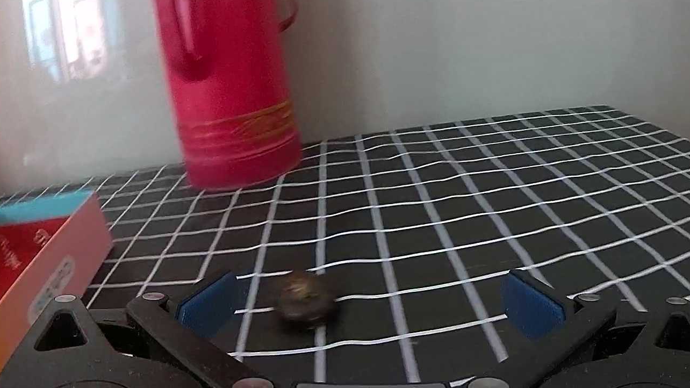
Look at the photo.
the dark brown fruit at column 307, row 300 span across ... 3 cm.
